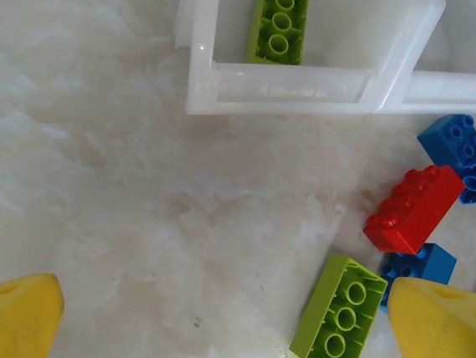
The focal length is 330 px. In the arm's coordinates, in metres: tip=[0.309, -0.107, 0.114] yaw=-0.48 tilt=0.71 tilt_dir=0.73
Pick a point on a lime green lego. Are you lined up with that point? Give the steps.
Lime green lego: pixel (341, 312)
Where the gripper would land if lowered straight down: (172, 265)
Offset right in the picture ≈ 0.099 m
Offset up in the picture ≈ -0.027 m
Picture right, in the arm's axes = (cos(yaw), sin(yaw)) = (cos(-0.48), sin(-0.48)) = (0.887, -0.462)
Picture up, in the arm's axes = (-sin(yaw), cos(yaw)) = (0.462, 0.887)
Move = offset right × picture right + offset up × picture up = 0.099 × (0.887, -0.462) + (-0.027) × (0.462, 0.887) = (0.075, -0.070) m
Goal = tip + move = (0.309, -0.107) + (0.075, -0.070) = (0.384, -0.177) m
Distance to move = √(0.075² + (-0.070)²) = 0.103 m
Lined up (within 0.02 m)? 0.103 ≥ 0.02, so no
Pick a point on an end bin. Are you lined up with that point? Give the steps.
End bin: pixel (282, 86)
Where the gripper would land if lowered straight down: (172, 265)
Offset right in the picture ≈ 0.049 m
Offset up in the picture ≈ 0.098 m
Picture right, in the arm's axes = (cos(yaw), sin(yaw)) = (cos(-0.48), sin(-0.48)) = (0.887, -0.462)
Picture up, in the arm's axes = (-sin(yaw), cos(yaw)) = (0.462, 0.887)
Move = offset right × picture right + offset up × picture up = 0.049 × (0.887, -0.462) + 0.098 × (0.462, 0.887) = (0.089, 0.064) m
Goal = tip + move = (0.309, -0.107) + (0.089, 0.064) = (0.398, -0.043) m
Distance to move = √(0.089² + 0.064²) = 0.110 m
Lined up (within 0.02 m)? 0.110 ≥ 0.02, so no
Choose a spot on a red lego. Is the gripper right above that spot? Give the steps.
Red lego: pixel (412, 207)
Where the gripper would land if lowered straight down: (172, 265)
Offset right in the picture ≈ 0.143 m
Offset up in the picture ≈ 0.035 m
Picture right, in the arm's axes = (cos(yaw), sin(yaw)) = (cos(-0.48), sin(-0.48)) = (0.887, -0.462)
Picture up, in the arm's axes = (-sin(yaw), cos(yaw)) = (0.462, 0.887)
Move = offset right × picture right + offset up × picture up = 0.143 × (0.887, -0.462) + 0.035 × (0.462, 0.887) = (0.143, -0.035) m
Goal = tip + move = (0.309, -0.107) + (0.143, -0.035) = (0.452, -0.142) m
Distance to move = √(0.143² + (-0.035)²) = 0.147 m
Lined up (within 0.02 m)? 0.147 ≥ 0.02, so no
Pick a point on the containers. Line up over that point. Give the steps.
Containers: pixel (453, 90)
Where the gripper would land if lowered straight down: (172, 265)
Offset right in the picture ≈ 0.174 m
Offset up in the picture ≈ 0.112 m
Picture right, in the arm's axes = (cos(yaw), sin(yaw)) = (cos(-0.48), sin(-0.48)) = (0.887, -0.462)
Picture up, in the arm's axes = (-sin(yaw), cos(yaw)) = (0.462, 0.887)
Move = offset right × picture right + offset up × picture up = 0.174 × (0.887, -0.462) + 0.112 × (0.462, 0.887) = (0.206, 0.019) m
Goal = tip + move = (0.309, -0.107) + (0.206, 0.019) = (0.515, -0.088) m
Distance to move = √(0.206² + 0.019²) = 0.207 m
Already lined up (within 0.02 m)? 0.207 ≥ 0.02, so no
